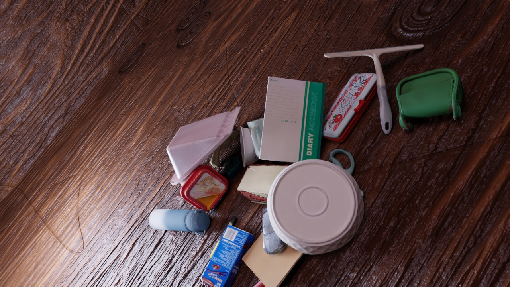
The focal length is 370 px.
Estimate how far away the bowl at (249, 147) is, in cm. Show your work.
Endpoints: (242, 126), (248, 166)
Actual size ≈ 11.4 cm
Apparent size = sqrt((248 - 242)^2 + (166 - 126)^2) = 40 px
Distance from the camera = focal length * actual size / apparent size = 370 * 11.4 / 40 = 105.5 cm
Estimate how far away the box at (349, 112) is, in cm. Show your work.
Endpoints: (372, 73), (328, 139)
Actual size ≈ 20.1 cm
Apparent size = sqrt((372 - 328)^2 + (139 - 73)^2) = 79 px
Distance from the camera = focal length * actual size / apparent size = 370 * 20.1 / 79 = 94.1 cm
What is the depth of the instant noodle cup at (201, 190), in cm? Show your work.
Endpoints: (216, 171), (192, 205)
Actual size ≈ 12.2 cm
Apparent size = sqrt((216 - 192)^2 + (205 - 171)^2) = 42 px
Distance from the camera = focal length * actual size / apparent size = 370 * 12.2 / 42 = 107.5 cm
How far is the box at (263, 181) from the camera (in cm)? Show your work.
Endpoints: (274, 165), (253, 202)
Actual size ≈ 10.8 cm
Apparent size = sqrt((274 - 253)^2 + (202 - 165)^2) = 43 px
Distance from the camera = focal length * actual size / apparent size = 370 * 10.8 / 43 = 92.9 cm
